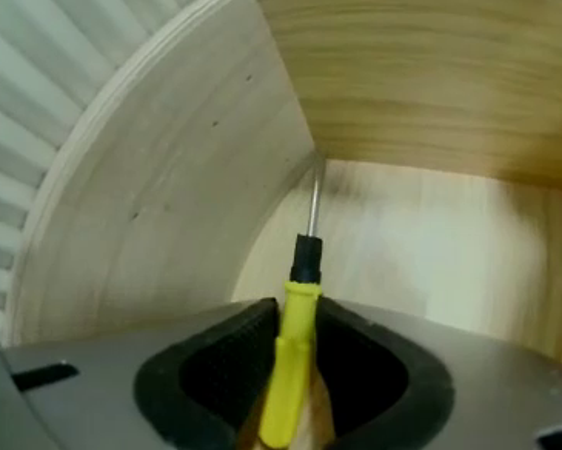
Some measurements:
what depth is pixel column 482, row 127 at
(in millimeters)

65

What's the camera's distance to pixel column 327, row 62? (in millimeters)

62

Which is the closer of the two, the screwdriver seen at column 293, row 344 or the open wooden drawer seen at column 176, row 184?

open wooden drawer

